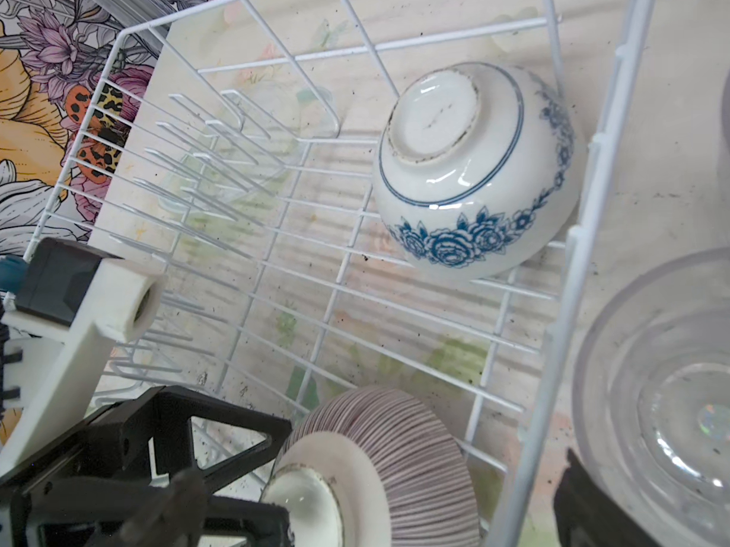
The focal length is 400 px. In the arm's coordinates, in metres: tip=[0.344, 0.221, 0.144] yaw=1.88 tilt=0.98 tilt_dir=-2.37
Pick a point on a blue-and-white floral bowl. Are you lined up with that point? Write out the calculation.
Blue-and-white floral bowl: at (478, 177)
Going straight down, the gripper lands at: (510, 462)
Error right in the picture ≈ 0.016 m, ignoring height (the point only appears left of the landing spot because of the viewpoint)
Error up in the picture ≈ 0.108 m
Picture right, in the arm's axes = (cos(yaw), sin(yaw)) = (cos(1.88), sin(1.88)) = (-0.304, 0.953)
Picture up, in the arm's axes = (-sin(yaw), cos(yaw)) = (-0.953, -0.304)
Move = error right × picture right + error up × picture up = 0.016 × (-0.304, 0.953) + 0.108 × (-0.953, -0.304) = (-0.108, -0.018) m
Goal = tip + move = (0.344, 0.221) + (-0.108, -0.018) = (0.236, 0.203) m
Length of the move = √((-0.108)² + (-0.018)²) = 0.109 m
Lined up (within 0.02 m)? 0.109 ≥ 0.02, so no
